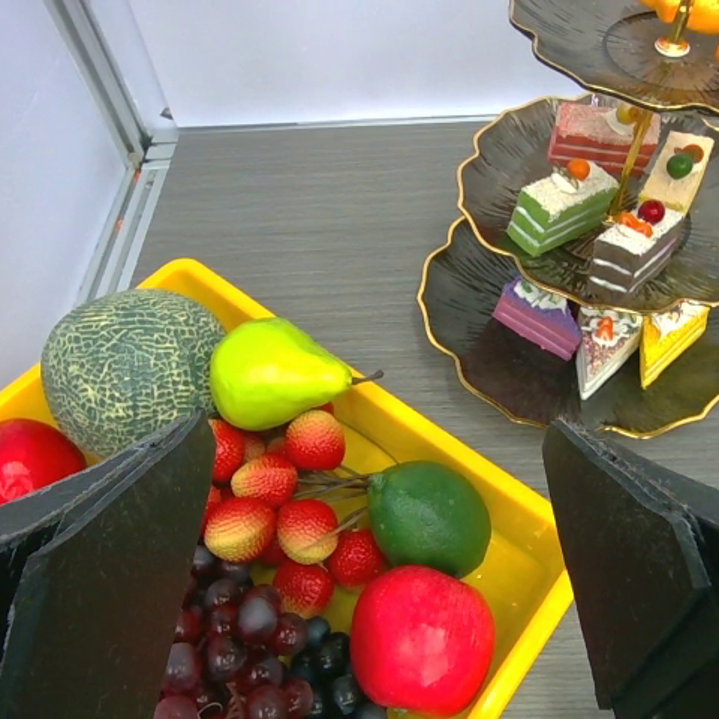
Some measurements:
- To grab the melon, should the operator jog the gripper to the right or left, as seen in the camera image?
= left
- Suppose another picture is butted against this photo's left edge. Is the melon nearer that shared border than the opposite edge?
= yes
